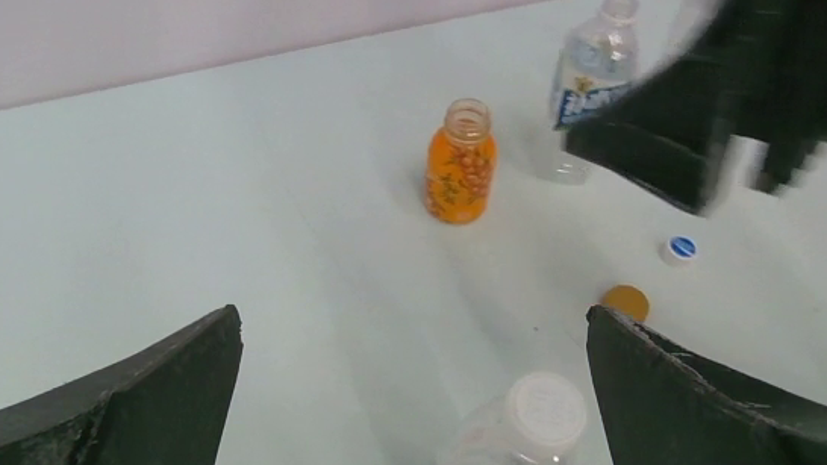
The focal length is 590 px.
Q1. Dragging both straight at the camera, does the white cap at pixel 544,405 reach it before the small orange bottle at pixel 464,144?
A1. yes

Q2. If a fog effect that thickens with distance were added to this image, which of the white cap at pixel 544,405 or the small orange bottle at pixel 464,144 would stay more clearly visible?
A2. the white cap

